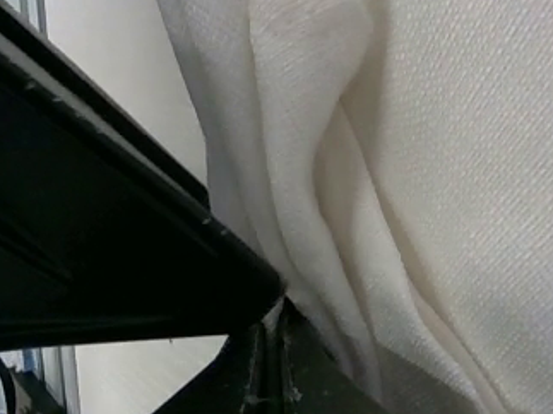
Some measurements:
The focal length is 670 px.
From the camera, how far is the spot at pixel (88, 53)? 23.4 cm
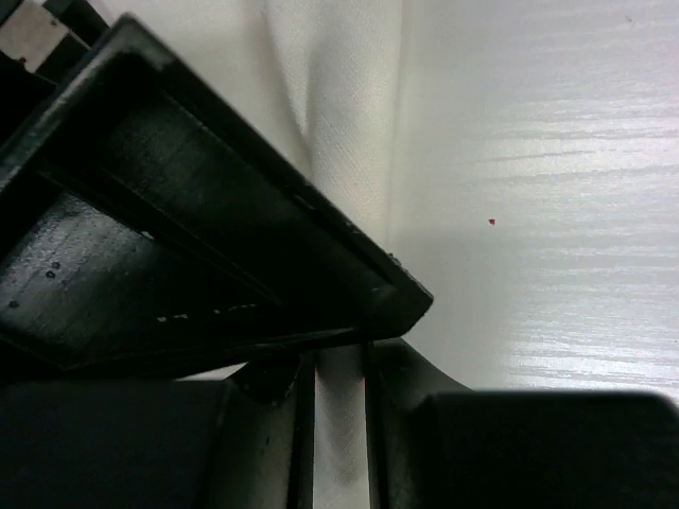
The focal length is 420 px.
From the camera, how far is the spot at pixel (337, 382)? 14.6 cm
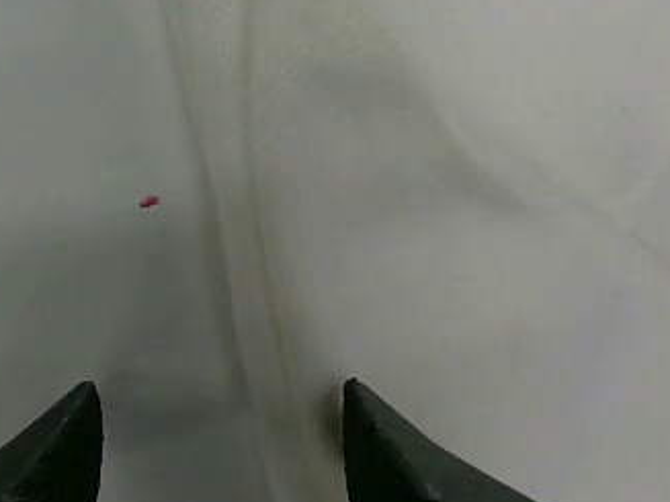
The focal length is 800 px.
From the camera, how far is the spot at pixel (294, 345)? 16.7 cm
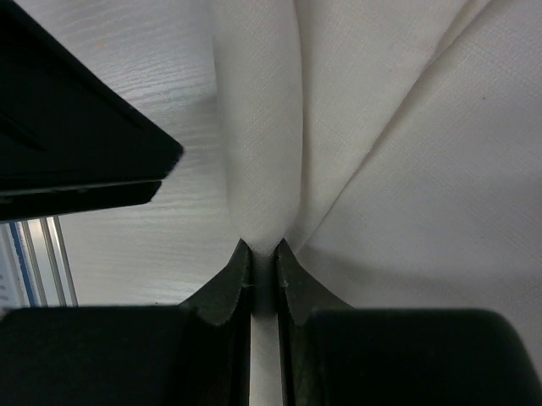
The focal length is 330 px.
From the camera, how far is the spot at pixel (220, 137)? 15.7 cm
